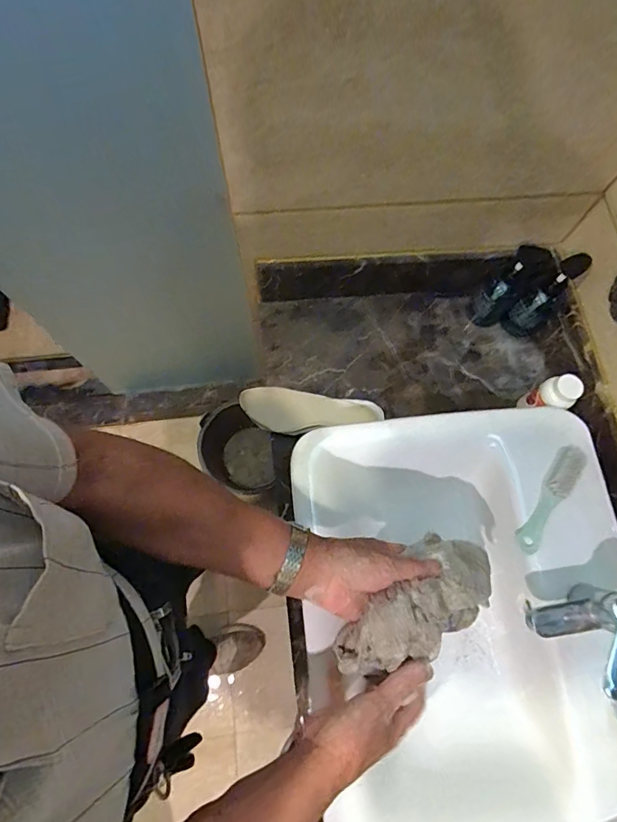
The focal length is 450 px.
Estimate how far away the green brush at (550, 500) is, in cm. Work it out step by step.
Edges: (578, 447), (523, 551)
Real size across the view: about 16.3 cm
Size in pixels = sqrt((578 - 523)^2 + (551 - 447)^2) = 118 px
Distance = focal length * real size / size in pixels = 450 * 16.3 / 118 = 62.2 cm
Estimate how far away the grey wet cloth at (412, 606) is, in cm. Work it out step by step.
Edges: (473, 543), (363, 678)
Real size across the view: about 18.3 cm
Size in pixels = sqrt((473 - 363)^2 + (678 - 543)^2) = 174 px
Distance = focal length * real size / size in pixels = 450 * 18.3 / 174 = 47.3 cm
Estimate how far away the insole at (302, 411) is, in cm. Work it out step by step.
Edges: (238, 396), (383, 420)
Real size across the view: about 24.0 cm
Size in pixels = sqrt((383 - 238)^2 + (420 - 396)^2) = 147 px
Distance = focal length * real size / size in pixels = 450 * 24.0 / 147 = 73.5 cm
